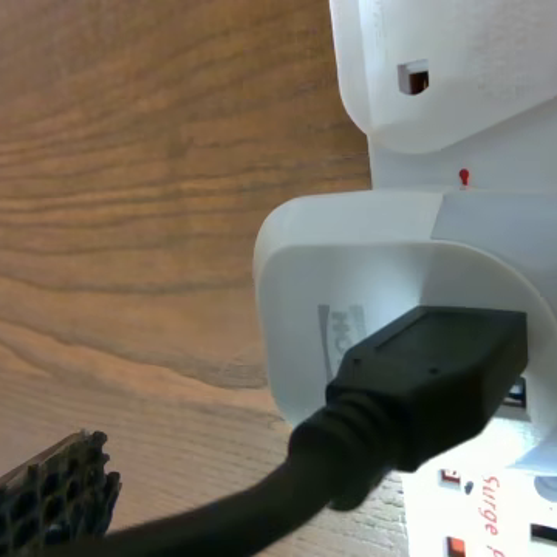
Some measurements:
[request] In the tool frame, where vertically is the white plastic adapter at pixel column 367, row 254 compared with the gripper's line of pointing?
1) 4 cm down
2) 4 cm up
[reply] 2
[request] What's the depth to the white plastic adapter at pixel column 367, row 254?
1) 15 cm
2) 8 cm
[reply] 2
